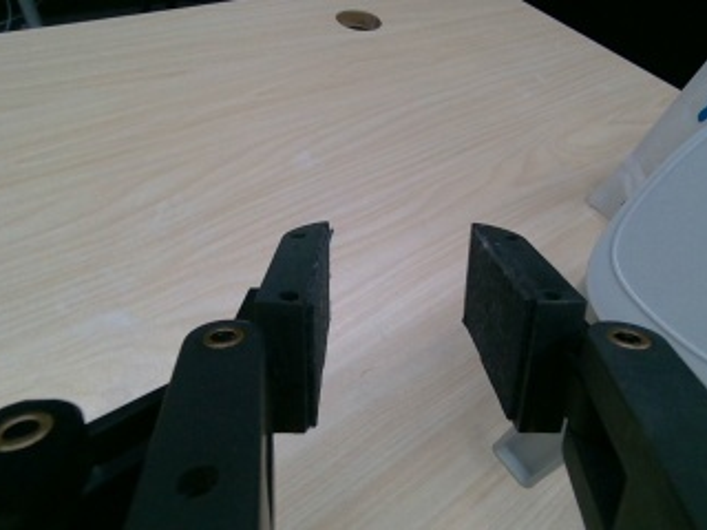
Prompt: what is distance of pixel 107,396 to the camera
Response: The camera is 0.229 m from pixel 107,396.

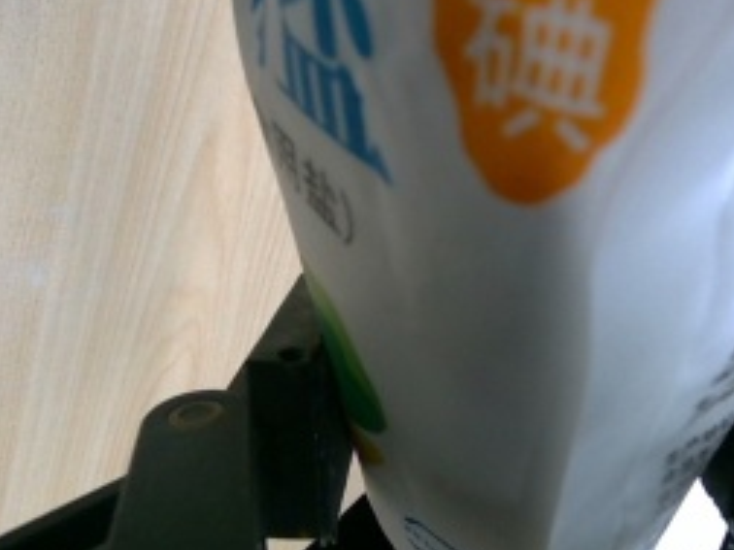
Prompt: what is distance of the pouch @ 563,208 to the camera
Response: The camera is 0.045 m from the pouch @ 563,208.

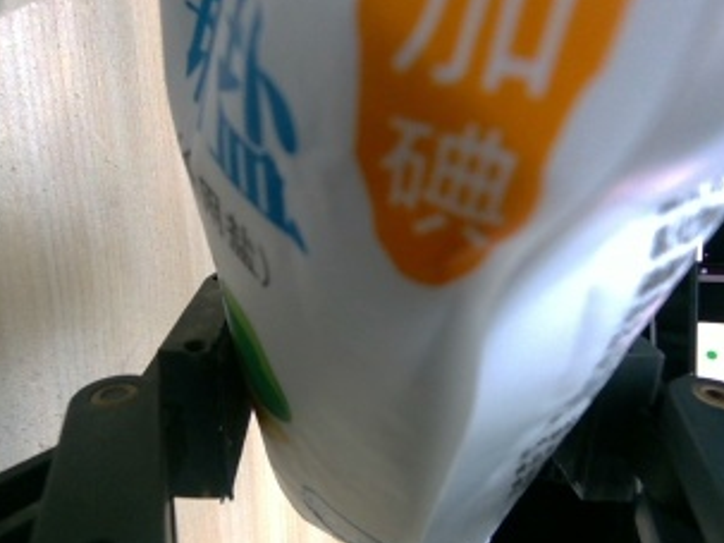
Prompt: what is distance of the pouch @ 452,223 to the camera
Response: The camera is 0.046 m from the pouch @ 452,223.

